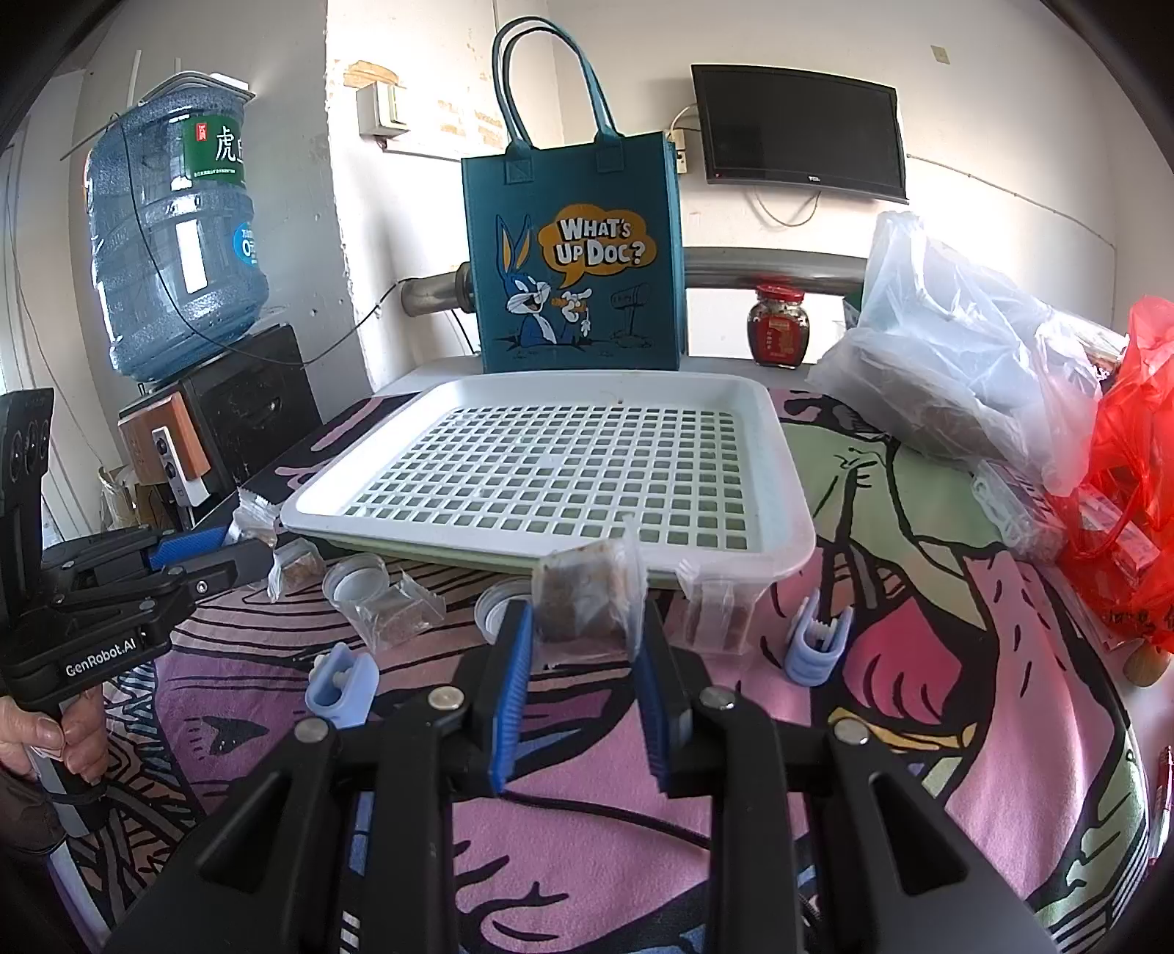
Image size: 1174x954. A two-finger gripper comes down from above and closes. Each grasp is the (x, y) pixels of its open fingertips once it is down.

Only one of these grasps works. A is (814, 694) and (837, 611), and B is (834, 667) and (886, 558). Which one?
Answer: A

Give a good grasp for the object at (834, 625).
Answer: [[805, 723], [842, 592]]

